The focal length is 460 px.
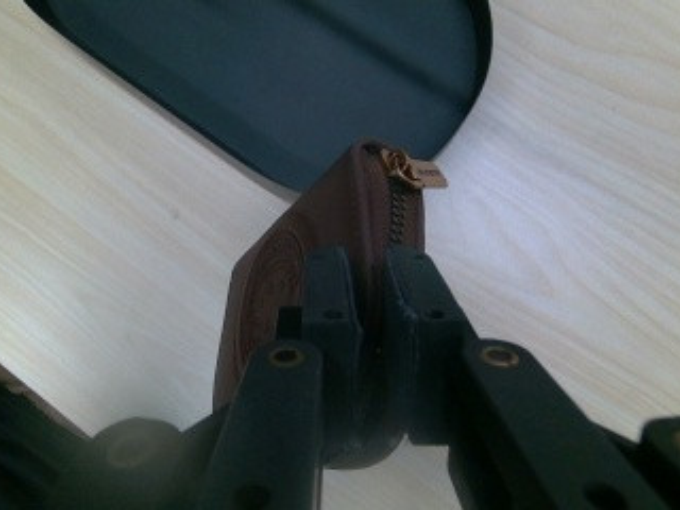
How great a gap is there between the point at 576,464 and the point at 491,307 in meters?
0.22

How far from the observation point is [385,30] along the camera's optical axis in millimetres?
256

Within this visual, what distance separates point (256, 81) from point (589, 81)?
0.18 metres

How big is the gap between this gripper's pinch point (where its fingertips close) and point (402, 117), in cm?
17.1

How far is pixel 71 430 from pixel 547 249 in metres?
0.36

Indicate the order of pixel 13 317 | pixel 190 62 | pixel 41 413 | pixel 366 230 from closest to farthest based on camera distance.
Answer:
pixel 366 230 → pixel 190 62 → pixel 13 317 → pixel 41 413

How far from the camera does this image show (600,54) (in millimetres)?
249

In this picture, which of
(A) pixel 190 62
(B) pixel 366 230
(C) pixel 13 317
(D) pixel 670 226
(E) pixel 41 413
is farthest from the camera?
(E) pixel 41 413

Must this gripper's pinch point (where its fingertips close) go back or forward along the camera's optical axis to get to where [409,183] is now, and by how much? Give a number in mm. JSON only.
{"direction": "forward", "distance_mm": 46}

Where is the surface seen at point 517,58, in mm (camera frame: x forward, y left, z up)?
(253, -96, 107)

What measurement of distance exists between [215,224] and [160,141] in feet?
0.20

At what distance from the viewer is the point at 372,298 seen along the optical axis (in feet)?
0.38

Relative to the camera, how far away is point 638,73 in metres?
0.25

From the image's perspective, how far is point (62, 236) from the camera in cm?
28.5

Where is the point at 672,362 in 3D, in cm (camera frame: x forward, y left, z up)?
(25.3, -17.8, -5.8)

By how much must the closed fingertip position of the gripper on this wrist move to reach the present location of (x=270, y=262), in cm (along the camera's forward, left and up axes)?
(7.0, 3.2, 0.3)

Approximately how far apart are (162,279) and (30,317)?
0.10 meters

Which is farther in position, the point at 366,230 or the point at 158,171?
the point at 158,171

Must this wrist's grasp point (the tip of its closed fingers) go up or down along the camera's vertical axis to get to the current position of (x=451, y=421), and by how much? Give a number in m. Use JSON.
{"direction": "down", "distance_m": 0.022}

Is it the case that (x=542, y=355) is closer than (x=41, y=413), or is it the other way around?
(x=542, y=355)

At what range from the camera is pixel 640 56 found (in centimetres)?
24.7

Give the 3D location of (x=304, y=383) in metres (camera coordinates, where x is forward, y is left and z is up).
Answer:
(0.066, 0.005, -0.018)

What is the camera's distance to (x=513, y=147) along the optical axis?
25.5cm

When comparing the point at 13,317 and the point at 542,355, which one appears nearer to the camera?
the point at 542,355

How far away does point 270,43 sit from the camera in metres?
0.26

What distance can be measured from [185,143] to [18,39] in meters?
0.13

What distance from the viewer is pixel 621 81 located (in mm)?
248
